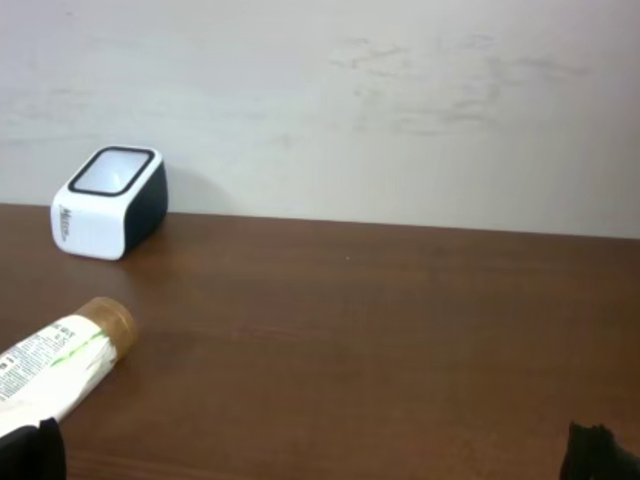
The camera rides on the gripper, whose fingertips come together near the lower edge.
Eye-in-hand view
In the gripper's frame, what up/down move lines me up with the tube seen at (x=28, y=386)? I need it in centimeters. down: 11.6 cm
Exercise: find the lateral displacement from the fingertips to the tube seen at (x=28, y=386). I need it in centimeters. left: 16.6 cm
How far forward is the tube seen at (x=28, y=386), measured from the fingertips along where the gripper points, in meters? 0.174 m
